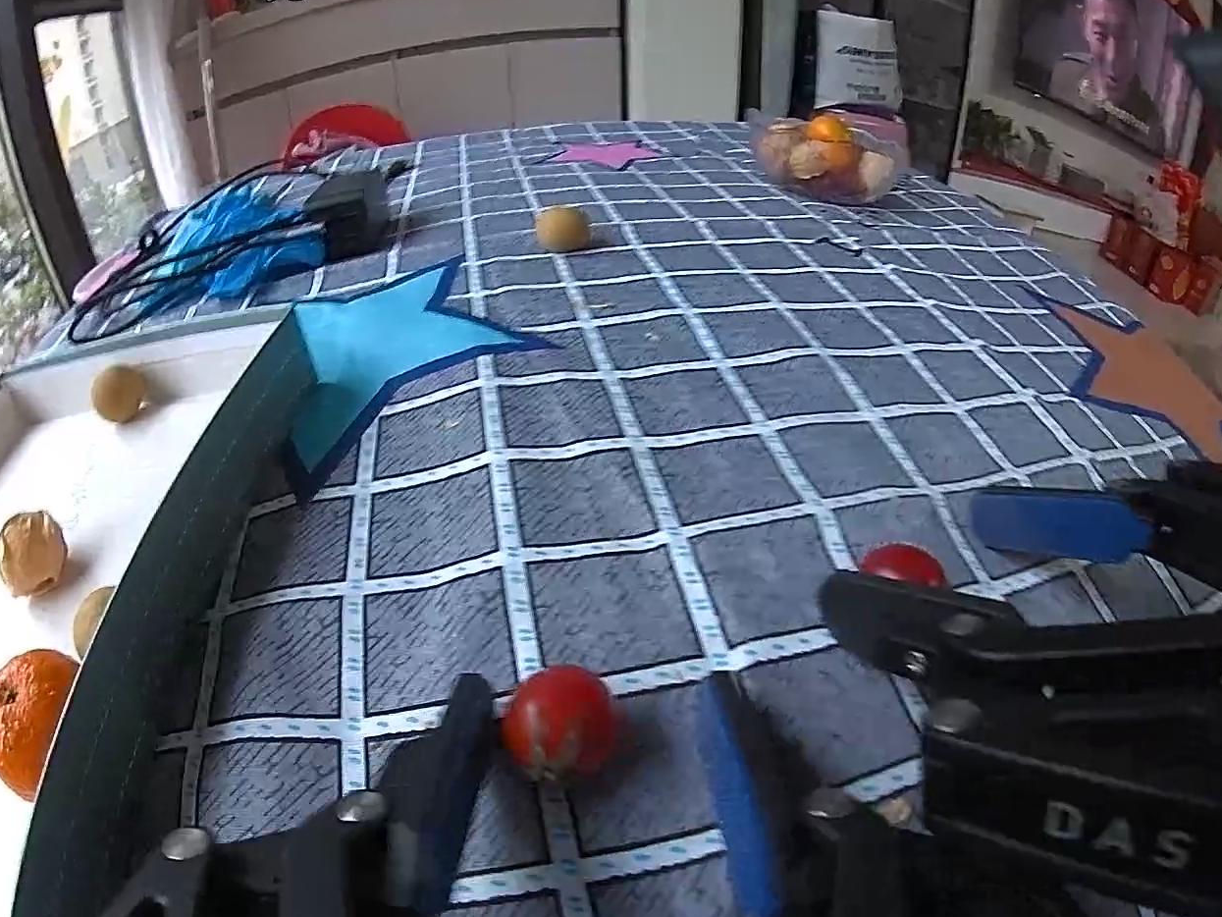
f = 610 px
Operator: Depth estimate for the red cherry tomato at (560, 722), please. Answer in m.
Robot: 0.102 meters
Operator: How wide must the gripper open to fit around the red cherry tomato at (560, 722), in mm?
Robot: 21 millimeters
